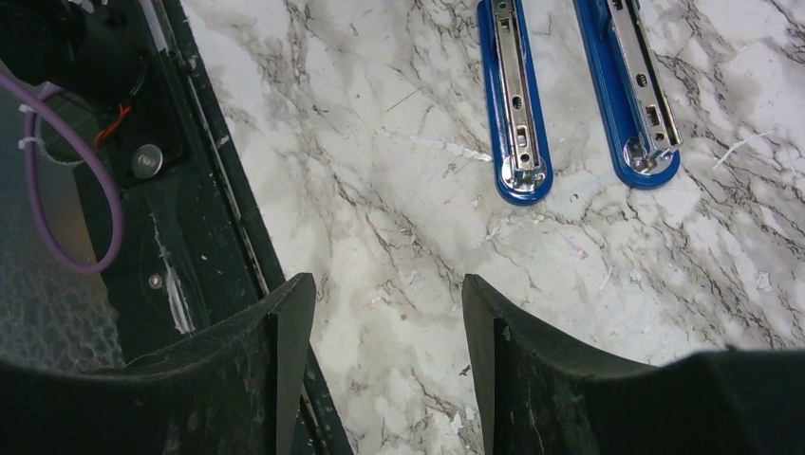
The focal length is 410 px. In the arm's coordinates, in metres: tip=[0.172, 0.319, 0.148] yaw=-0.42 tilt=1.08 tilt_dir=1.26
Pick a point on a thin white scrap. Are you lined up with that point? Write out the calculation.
Thin white scrap: pixel (767, 133)
Going straight down, the gripper lands at: (439, 296)
Error right in the picture ~ 0.205 m
Error up in the picture ~ 0.096 m
Picture right, in the arm's axes = (cos(yaw), sin(yaw)) = (cos(-0.42), sin(-0.42)) = (0.913, -0.408)
Picture up, in the arm's axes = (-sin(yaw), cos(yaw)) = (0.408, 0.913)
Move = error right * picture right + error up * picture up = 0.205 * (0.913, -0.408) + 0.096 * (0.408, 0.913) = (0.226, 0.004) m
New position = tip + move = (0.172, 0.319) + (0.226, 0.004) = (0.398, 0.323) m
Length of the move = sqrt(0.226**2 + 0.004**2) = 0.226 m
Lined up (within 0.02 m)? 0.226 >= 0.02, so no
